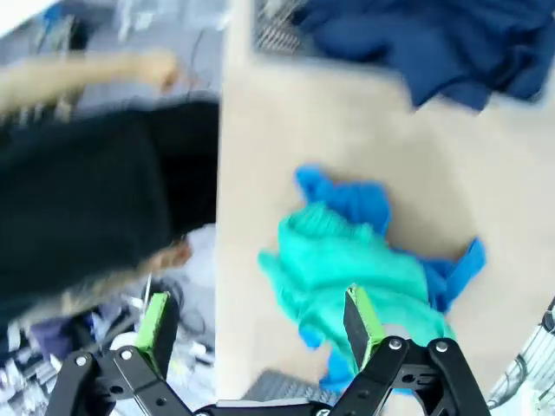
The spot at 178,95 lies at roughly 1539 mm from the camera.
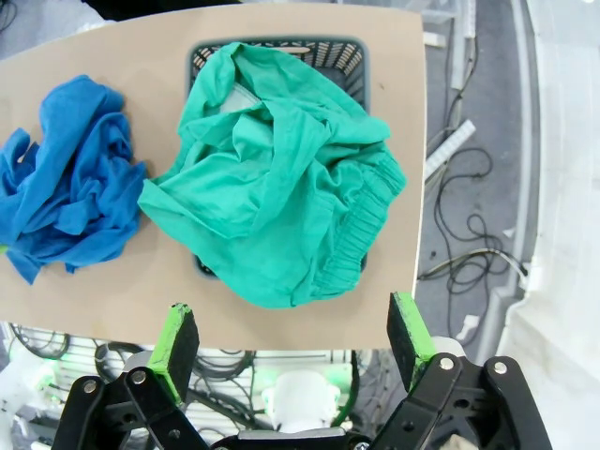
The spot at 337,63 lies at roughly 454 mm from the camera.
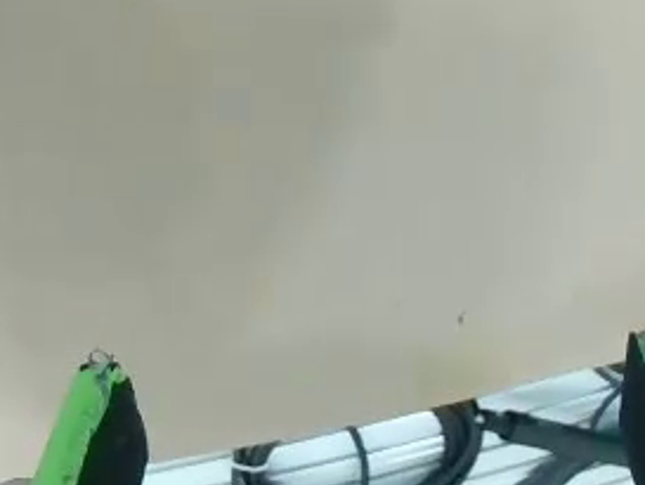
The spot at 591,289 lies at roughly 373 mm from the camera.
